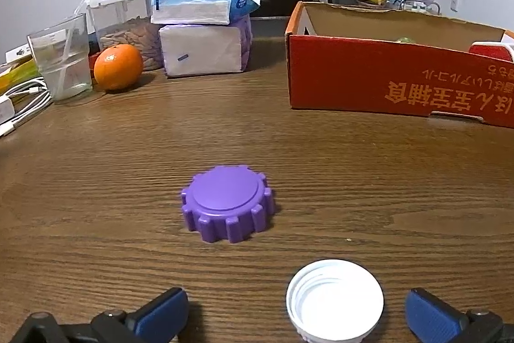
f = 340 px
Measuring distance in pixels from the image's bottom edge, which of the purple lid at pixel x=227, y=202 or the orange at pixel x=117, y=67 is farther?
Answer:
the orange
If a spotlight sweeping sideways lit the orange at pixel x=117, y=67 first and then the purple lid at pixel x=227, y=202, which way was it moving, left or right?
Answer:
right
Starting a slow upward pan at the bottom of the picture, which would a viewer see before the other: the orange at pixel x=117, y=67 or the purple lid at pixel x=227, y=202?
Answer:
the purple lid
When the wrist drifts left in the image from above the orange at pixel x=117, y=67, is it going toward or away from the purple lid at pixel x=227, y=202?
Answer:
away from
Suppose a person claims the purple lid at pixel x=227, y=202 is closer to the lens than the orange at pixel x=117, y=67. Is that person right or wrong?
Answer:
right
